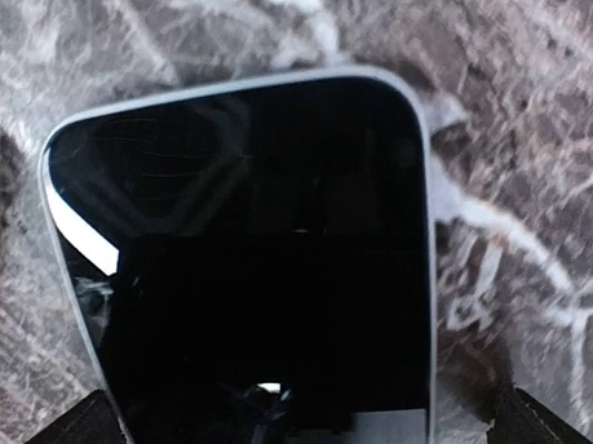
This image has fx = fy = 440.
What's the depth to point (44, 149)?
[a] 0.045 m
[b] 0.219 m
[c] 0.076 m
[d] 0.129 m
c
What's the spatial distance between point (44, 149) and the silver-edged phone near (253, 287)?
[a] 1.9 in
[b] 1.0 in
a
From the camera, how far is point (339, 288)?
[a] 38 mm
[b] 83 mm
b
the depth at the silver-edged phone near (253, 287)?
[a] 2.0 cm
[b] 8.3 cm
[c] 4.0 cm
b
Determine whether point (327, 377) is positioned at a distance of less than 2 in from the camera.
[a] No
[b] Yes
a
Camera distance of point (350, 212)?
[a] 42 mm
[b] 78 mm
b
